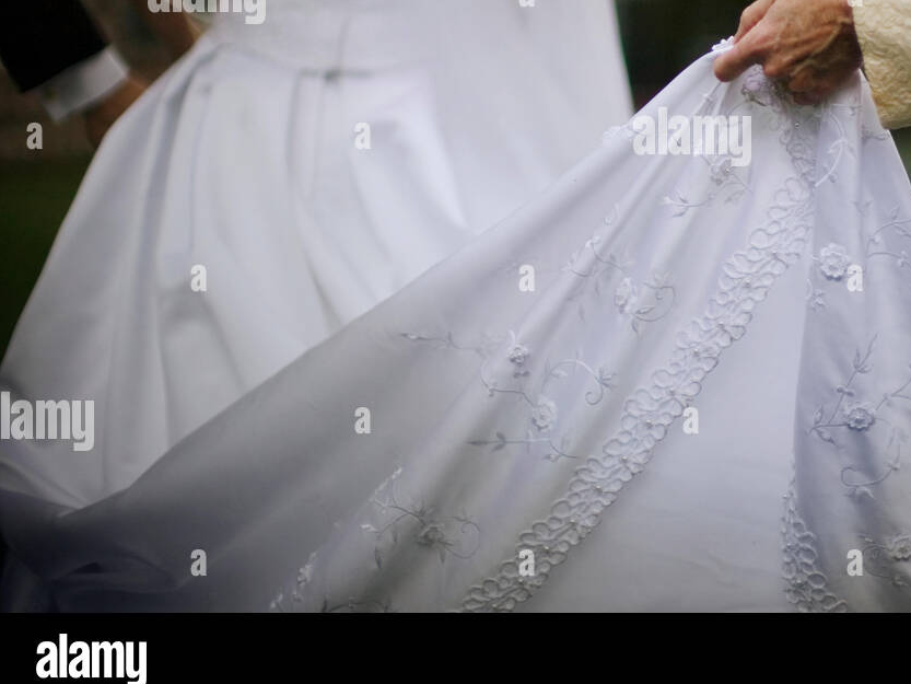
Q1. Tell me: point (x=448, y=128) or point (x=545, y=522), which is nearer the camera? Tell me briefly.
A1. Going with point (x=545, y=522).

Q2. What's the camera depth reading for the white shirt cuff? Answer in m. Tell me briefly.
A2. Somewhere near 1.68 m.

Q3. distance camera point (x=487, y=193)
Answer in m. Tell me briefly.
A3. 1.61 m from the camera.

